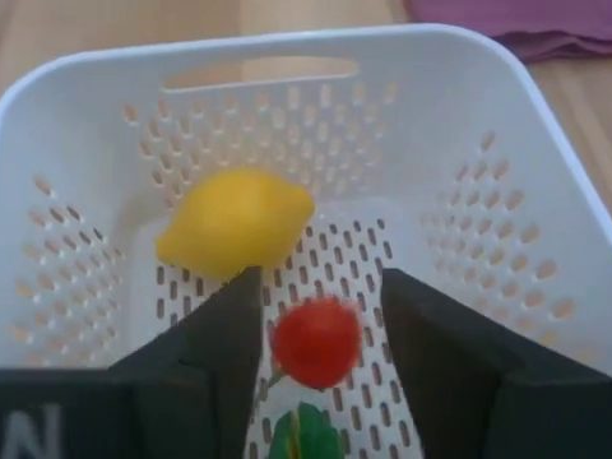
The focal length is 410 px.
Prompt: Work out whether point <89, 319> or point <440, 374> is the more distant one.
Response: The more distant is point <89, 319>.

Prompt: How far is point <72, 320> from point <495, 160>, in centimetres? A rough figure will do.
Response: Roughly 15 cm.

Prompt: How far is point <356, 212> from where the picture was taken, in centimetres? A rough figure will do.
Response: Approximately 19 cm.

Prompt: What is the direct line distance between point <356, 212> and point <89, 319>, in centimetres? A rough figure will do.
Response: Around 12 cm.

Prompt: Camera distance of point <495, 160>, in centimetres? A rough figure will do.
Response: About 14 cm.

Prompt: Could you work out the distance between point <440, 374> and point <550, 77>, in centimetres? A rough figure will do.
Response: Estimated: 24 cm.

Prompt: point <596, 80> or point <72, 320> nearer to camera
Response: Closer: point <72, 320>

